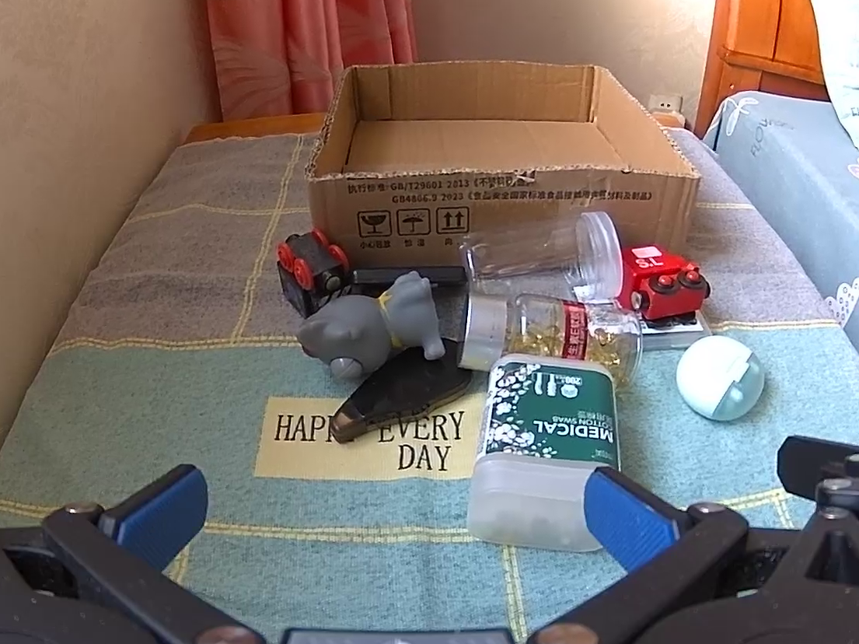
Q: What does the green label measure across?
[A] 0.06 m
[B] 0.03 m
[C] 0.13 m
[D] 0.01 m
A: [A]
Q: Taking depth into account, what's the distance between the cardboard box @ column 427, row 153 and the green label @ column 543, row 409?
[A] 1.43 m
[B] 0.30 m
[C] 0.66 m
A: [B]
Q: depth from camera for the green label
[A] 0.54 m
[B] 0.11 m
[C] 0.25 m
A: [C]
